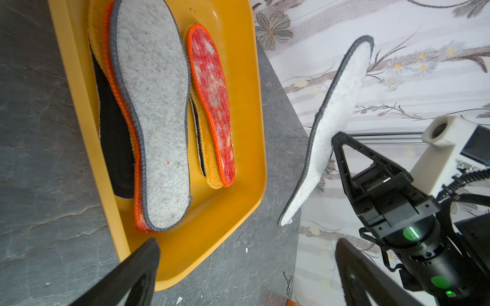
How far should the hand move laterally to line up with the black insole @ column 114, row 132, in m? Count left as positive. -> 0.140
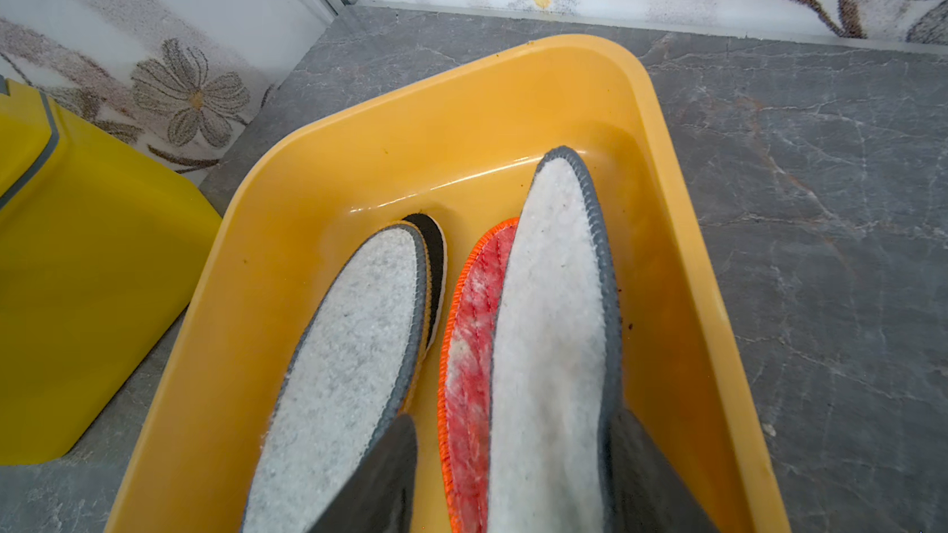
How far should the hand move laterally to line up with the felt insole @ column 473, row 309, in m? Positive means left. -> 0.017
